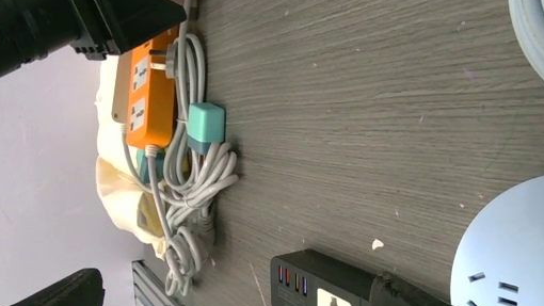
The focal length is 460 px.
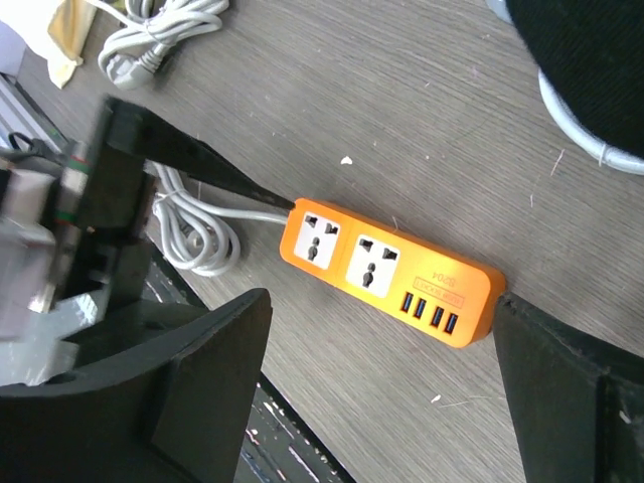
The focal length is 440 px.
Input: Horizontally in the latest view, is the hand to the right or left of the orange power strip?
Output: Left.
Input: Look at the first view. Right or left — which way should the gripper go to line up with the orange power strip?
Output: Left.
